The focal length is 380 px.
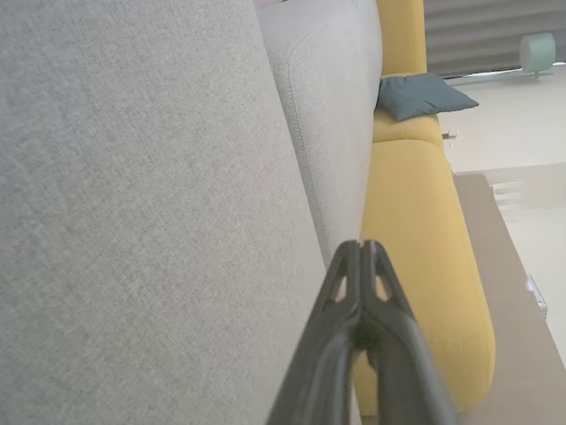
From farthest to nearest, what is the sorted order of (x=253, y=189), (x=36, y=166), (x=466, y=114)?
(x=466, y=114), (x=253, y=189), (x=36, y=166)

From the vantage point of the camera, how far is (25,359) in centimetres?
14.7

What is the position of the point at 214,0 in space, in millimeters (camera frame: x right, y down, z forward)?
(-49, -156, 295)

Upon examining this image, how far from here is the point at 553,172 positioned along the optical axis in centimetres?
177.2

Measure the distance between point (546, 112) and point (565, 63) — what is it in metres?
1.334

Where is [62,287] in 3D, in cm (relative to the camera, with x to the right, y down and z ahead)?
(-8.3, 2.9, 16.1)

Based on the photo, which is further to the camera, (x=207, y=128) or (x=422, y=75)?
(x=422, y=75)

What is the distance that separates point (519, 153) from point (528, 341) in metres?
1.312

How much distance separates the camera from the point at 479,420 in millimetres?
874

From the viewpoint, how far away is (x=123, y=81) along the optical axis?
19.9 centimetres

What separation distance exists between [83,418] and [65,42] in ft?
0.497

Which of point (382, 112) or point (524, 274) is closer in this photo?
point (524, 274)

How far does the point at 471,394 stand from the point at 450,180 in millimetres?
809

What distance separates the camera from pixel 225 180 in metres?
0.274

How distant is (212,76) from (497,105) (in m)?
2.973

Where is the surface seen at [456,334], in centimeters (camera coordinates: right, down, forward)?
(37.4, 26.8, 77.3)

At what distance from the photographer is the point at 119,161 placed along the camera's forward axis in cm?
19.1

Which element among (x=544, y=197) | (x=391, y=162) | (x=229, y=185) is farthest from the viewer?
(x=544, y=197)

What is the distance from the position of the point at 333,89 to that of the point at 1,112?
679 mm

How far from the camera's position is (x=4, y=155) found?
146 mm

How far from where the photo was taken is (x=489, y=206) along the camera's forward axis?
5.304ft

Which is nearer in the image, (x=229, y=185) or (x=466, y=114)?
(x=229, y=185)

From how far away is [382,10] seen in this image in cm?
255.6
